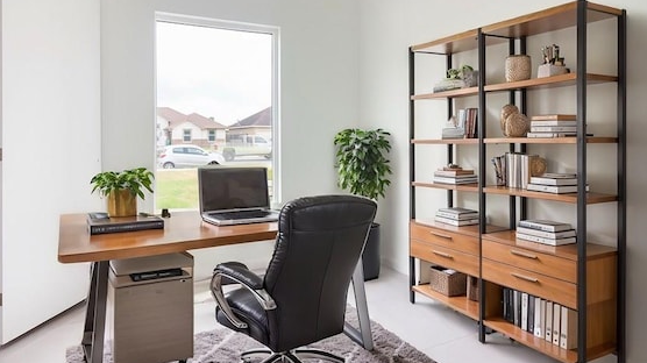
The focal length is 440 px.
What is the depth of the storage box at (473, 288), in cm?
310.5
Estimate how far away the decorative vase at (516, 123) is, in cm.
280.5
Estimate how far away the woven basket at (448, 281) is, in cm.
325.6
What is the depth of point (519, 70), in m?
2.77
